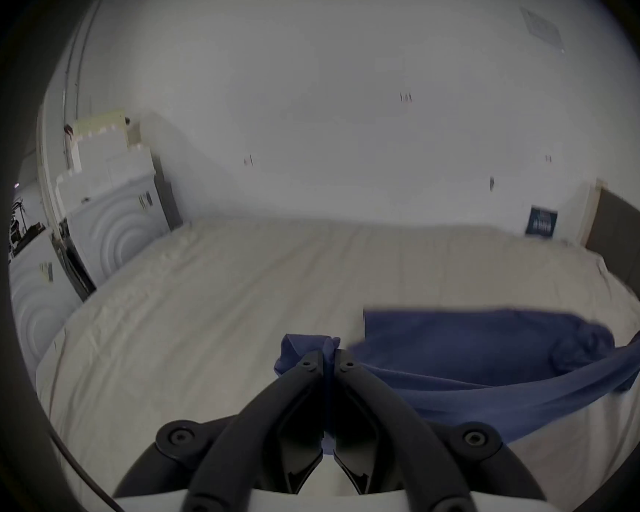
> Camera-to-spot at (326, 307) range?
391 millimeters
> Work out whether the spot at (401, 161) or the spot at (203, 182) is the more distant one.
The spot at (203, 182)
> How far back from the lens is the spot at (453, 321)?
309 millimeters
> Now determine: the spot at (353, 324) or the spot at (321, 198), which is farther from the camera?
The spot at (321, 198)
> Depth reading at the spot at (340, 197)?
780 millimeters
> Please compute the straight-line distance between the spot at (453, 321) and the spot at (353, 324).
181 millimeters
